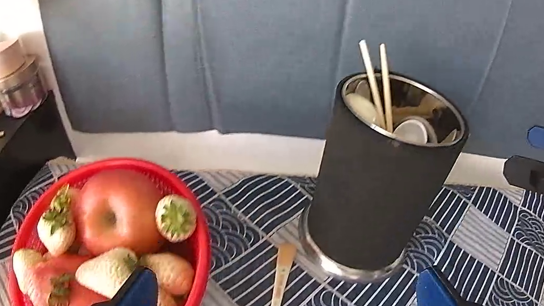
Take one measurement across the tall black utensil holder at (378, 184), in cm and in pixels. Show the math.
Physical span ≈ 9.5 cm
Opposite edges: (321, 163), (437, 194)
Span in the image = √((437 − 321)² + (194 − 163)²) = 120 px
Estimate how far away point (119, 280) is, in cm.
17.4
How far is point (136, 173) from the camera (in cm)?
22.8
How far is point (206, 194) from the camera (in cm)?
35.2
